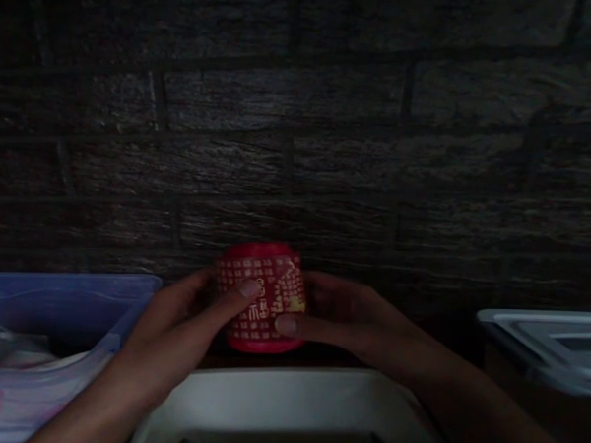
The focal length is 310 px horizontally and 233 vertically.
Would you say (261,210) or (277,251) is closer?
(277,251)

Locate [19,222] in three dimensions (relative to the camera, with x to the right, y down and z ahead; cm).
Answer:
(-41.8, 0.2, 41.0)

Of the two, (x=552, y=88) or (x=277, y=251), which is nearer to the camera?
(x=277, y=251)

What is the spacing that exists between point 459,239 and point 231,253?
35.6cm

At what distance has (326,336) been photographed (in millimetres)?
231

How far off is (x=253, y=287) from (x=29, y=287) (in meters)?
0.418

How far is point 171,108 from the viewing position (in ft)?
1.258

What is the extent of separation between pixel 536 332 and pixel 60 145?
689 mm

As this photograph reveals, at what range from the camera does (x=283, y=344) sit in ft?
0.790

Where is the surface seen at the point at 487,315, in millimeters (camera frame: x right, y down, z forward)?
(248, 165, 465)

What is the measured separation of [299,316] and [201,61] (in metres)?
0.398

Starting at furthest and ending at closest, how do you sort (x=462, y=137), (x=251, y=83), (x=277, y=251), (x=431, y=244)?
(x=431, y=244) → (x=462, y=137) → (x=251, y=83) → (x=277, y=251)

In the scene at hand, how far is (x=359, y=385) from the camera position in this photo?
1.061 feet

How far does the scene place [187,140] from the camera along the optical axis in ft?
1.308

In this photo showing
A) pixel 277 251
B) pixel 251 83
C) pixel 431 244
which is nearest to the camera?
pixel 277 251

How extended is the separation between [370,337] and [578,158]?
42.9 cm

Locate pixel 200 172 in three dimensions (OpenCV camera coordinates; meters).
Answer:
(-0.134, -0.090, 0.414)

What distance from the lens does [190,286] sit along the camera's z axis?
0.813 feet

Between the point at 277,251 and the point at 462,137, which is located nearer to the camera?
the point at 277,251

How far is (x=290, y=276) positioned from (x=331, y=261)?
0.797 feet

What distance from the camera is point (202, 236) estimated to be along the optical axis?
1.468 feet

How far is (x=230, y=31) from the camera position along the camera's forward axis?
1.179 ft

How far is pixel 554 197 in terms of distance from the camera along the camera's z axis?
0.472m
